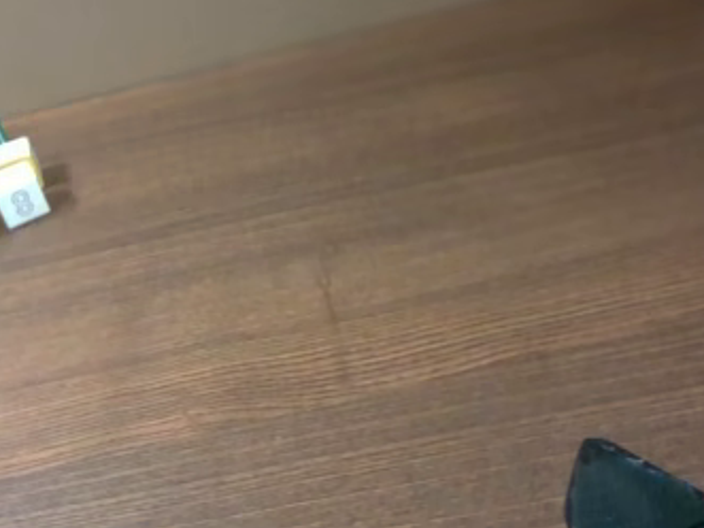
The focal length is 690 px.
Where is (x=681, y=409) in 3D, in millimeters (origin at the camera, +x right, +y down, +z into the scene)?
(123, 55, 290)

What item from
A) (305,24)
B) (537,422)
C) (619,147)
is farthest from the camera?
(305,24)

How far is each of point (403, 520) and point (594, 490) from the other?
0.583ft

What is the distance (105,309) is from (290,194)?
134 millimetres

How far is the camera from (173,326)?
0.350m

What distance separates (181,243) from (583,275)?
215 mm

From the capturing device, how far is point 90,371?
12.99 inches

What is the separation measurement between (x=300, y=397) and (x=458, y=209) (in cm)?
15.0

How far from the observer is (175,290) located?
1.213 feet

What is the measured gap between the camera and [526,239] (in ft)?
1.226

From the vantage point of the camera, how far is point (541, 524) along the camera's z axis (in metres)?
0.259

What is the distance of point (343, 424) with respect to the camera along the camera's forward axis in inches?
11.68

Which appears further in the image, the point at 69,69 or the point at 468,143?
the point at 69,69

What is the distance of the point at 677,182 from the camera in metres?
0.397

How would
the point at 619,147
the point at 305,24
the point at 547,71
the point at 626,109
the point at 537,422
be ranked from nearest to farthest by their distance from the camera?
the point at 537,422
the point at 619,147
the point at 626,109
the point at 547,71
the point at 305,24

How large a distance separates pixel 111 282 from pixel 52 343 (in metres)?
0.051

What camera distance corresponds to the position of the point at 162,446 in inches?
11.60

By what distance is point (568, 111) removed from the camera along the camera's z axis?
464 millimetres

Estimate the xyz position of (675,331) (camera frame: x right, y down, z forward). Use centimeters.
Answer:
(13.4, 2.7, 32.0)

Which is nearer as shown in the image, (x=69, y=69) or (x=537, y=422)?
(x=537, y=422)

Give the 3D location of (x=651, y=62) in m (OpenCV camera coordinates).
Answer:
(0.201, -0.138, 0.500)

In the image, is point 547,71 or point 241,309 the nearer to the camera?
point 241,309

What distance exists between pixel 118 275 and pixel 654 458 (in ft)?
0.895
